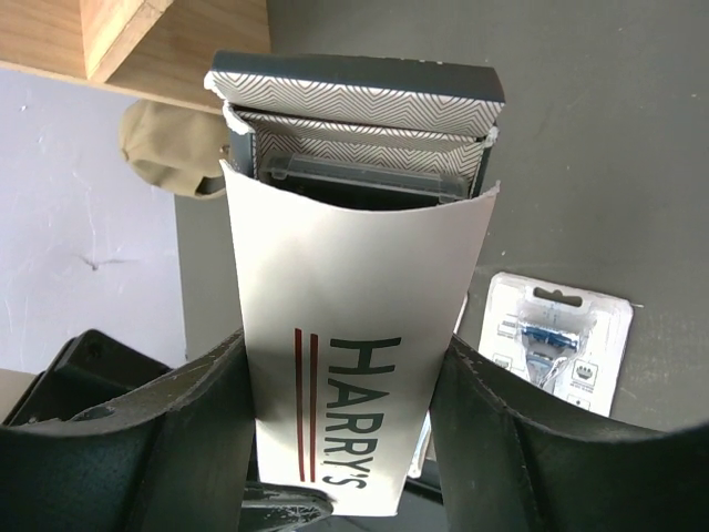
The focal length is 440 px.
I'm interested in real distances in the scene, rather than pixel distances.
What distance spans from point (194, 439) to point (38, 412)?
0.138m

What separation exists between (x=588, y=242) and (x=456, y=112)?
276mm

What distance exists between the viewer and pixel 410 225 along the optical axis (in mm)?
80

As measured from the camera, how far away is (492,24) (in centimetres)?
34.7

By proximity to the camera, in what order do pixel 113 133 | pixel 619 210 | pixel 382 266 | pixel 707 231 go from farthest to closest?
pixel 113 133 → pixel 619 210 → pixel 707 231 → pixel 382 266

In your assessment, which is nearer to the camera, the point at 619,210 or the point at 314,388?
the point at 314,388

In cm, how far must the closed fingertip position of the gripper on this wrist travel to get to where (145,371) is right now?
11.3

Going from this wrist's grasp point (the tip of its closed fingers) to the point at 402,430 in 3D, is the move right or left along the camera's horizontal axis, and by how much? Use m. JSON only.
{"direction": "right", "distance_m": 0.018}

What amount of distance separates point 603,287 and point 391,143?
27.9 cm

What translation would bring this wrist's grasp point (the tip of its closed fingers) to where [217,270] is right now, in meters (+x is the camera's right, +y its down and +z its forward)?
(-0.208, -0.018, 0.523)

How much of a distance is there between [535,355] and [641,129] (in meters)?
0.171

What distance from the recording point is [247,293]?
102 mm

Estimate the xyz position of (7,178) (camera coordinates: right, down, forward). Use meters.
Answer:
(-0.534, -0.139, 0.660)

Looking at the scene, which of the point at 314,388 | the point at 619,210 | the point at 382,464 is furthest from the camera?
the point at 619,210

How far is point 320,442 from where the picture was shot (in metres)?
0.135

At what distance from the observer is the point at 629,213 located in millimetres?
290

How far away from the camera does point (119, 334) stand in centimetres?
77.2

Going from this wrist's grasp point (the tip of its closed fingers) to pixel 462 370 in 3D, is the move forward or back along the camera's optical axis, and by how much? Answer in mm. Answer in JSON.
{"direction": "back", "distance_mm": 50}

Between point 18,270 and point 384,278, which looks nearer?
point 384,278

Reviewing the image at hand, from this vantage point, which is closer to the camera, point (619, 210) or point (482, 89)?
point (482, 89)

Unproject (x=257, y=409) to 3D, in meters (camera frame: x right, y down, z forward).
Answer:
(-0.029, 0.042, 0.131)

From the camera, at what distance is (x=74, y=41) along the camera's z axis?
1.261ft

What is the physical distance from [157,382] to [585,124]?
1.056 feet

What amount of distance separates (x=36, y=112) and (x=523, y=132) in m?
0.745

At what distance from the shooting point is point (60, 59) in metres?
0.376

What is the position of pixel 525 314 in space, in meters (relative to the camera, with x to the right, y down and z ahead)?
(0.135, 0.035, 0.340)

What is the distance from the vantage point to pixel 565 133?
12.37 inches
